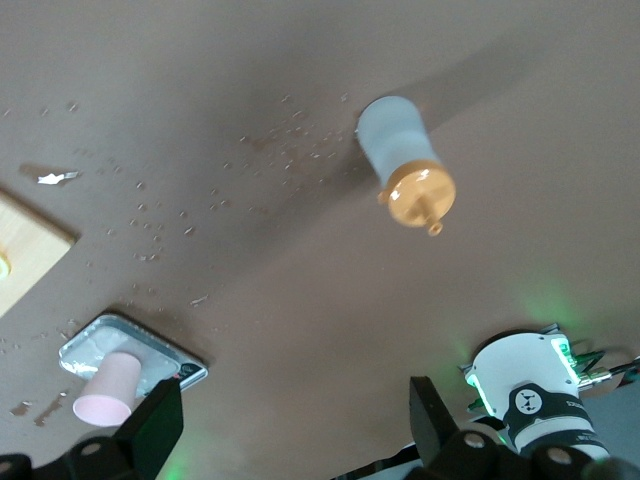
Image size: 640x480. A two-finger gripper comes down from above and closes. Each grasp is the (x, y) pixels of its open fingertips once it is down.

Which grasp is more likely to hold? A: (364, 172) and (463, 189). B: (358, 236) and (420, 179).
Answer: A

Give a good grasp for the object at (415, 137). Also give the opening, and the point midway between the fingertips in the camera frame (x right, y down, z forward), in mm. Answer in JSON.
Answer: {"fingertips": [[368, 200], [455, 159]], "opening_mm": 80, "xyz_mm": [75, -52, 327]}

